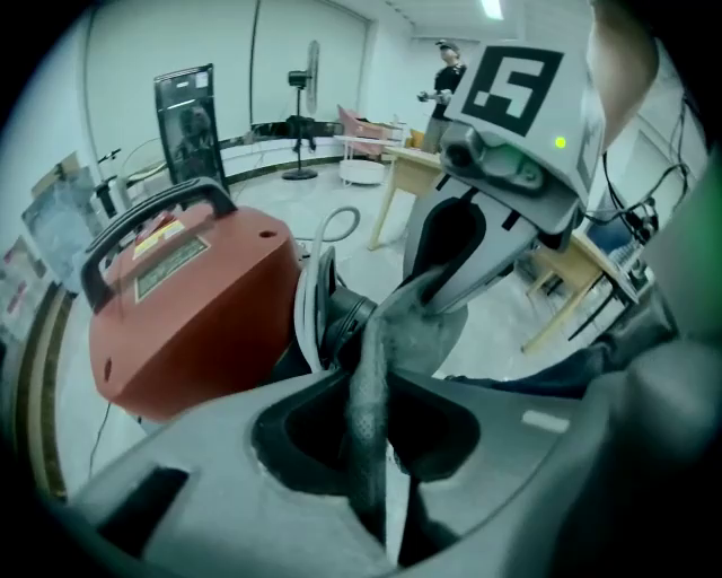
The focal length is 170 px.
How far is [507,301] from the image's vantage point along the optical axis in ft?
2.402

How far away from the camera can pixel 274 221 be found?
0.123m

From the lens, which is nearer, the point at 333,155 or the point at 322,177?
the point at 322,177

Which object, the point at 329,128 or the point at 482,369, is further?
the point at 329,128

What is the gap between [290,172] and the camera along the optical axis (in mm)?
1772

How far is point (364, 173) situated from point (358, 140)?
0.346 meters

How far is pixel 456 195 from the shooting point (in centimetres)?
11.1

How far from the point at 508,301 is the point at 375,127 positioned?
101.98 inches

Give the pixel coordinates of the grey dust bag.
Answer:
[423,327]

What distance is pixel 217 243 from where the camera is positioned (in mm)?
96

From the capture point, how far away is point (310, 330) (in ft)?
0.357

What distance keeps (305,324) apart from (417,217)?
12.7 centimetres

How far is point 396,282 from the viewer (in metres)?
0.742

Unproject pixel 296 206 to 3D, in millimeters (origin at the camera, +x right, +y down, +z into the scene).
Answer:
(-490, -587, 1179)

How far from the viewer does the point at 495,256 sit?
0.082 metres

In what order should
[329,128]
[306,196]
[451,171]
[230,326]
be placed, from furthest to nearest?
[329,128] > [306,196] > [451,171] > [230,326]

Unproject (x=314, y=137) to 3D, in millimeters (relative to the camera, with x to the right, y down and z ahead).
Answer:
(-671, -2102, 1953)

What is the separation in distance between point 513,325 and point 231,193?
7.991ft
